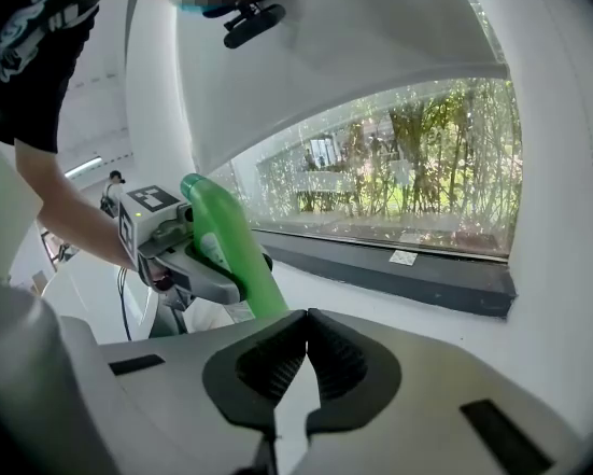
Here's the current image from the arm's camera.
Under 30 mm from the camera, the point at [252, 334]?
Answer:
no
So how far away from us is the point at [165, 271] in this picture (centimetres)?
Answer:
Approximately 13.9 cm.
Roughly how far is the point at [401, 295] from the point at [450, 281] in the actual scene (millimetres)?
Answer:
79 mm
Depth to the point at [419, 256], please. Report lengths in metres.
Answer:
About 0.237 m from the camera.
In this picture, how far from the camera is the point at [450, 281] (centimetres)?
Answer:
17.2 cm.
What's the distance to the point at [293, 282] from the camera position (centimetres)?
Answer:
Its depth is about 36.0 cm.
